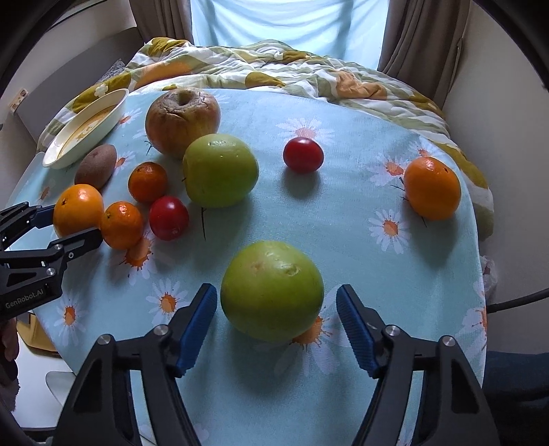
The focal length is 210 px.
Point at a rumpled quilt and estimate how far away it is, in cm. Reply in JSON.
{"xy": [275, 69], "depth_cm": 72.0}
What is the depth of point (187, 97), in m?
0.146
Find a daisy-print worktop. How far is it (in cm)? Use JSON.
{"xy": [343, 206], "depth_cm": 15.8}
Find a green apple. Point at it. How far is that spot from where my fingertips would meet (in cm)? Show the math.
Where the fingertips would meet: at (276, 292), depth ≈ 12.9 cm
Green apple: at (272, 291), depth ≈ 8.4 cm
Ahead = object depth - fingertip depth = 8.4 - 12.9 = -4.5 cm
Right of the fingertips ≈ -0.2 cm
Down from the fingertips ≈ -1.3 cm
Straight-line distance = sqrt(ahead^2 + right^2 + down^2) = sqrt((-4.5)^2 + (-0.2)^2 + (-1.3)^2) = 4.7 cm
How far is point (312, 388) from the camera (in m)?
0.099
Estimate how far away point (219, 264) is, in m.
0.136
